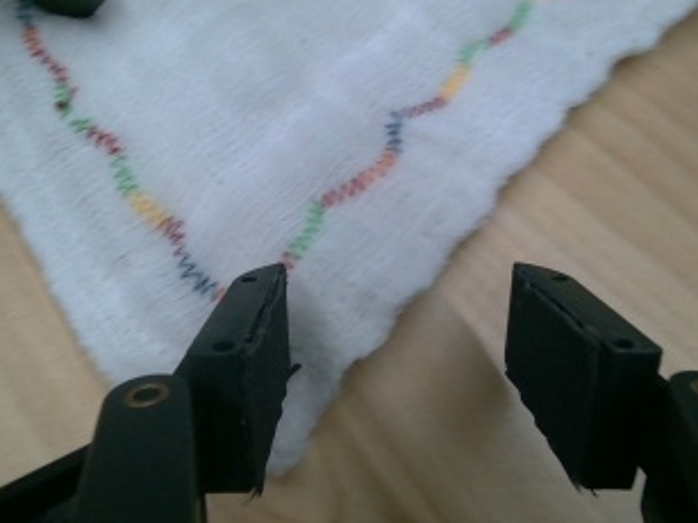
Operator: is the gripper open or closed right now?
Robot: it's open
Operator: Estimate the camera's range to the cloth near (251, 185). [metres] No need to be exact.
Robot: 0.13 meters.
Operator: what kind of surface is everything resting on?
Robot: a light wood surface
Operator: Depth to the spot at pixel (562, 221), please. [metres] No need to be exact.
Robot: 0.13 meters.
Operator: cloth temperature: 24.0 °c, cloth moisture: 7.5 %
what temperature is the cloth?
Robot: the cloth is at 24.0 °c.
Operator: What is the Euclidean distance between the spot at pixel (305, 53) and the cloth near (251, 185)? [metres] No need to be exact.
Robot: 0.05 meters.
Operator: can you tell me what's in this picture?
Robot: a white cloth with a multicoloured zigzag stitch near its edges lies on a light wood surface, with two black gripper fingers in front of it.
